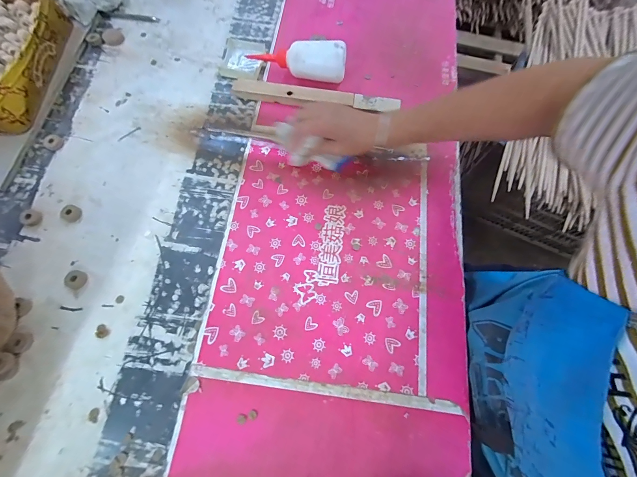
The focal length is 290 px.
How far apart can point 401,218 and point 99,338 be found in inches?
17.84

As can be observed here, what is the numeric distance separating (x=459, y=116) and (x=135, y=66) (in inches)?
22.30

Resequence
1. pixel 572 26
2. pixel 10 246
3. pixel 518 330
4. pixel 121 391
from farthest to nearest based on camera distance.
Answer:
pixel 572 26
pixel 10 246
pixel 121 391
pixel 518 330

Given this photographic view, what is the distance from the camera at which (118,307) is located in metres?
0.39

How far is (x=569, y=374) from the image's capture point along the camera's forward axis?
0.694 feet

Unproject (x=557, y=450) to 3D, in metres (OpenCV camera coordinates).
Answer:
(0.173, 0.154, 0.207)

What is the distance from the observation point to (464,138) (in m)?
0.38

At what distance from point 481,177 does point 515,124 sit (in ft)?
2.15

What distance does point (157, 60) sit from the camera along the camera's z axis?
0.54 metres

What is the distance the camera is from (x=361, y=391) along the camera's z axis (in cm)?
36.4

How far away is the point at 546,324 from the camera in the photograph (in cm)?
23.8

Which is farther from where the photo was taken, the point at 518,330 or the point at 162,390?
the point at 162,390

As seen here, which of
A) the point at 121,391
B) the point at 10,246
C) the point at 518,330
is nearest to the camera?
the point at 518,330

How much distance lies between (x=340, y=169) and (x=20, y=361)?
504 mm

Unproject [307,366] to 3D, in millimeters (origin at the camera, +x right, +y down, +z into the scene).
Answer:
(-15, 168, 374)

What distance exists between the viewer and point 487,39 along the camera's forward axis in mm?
1265

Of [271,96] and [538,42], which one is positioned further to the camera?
[538,42]

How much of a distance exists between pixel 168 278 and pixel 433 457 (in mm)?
412

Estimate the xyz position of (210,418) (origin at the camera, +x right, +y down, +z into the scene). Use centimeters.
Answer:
(-13.2, 21.9, 34.9)

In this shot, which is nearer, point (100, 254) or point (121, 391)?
point (121, 391)

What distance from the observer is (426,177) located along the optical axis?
0.47 meters

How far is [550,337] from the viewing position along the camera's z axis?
0.755ft

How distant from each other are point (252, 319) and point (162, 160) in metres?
0.30
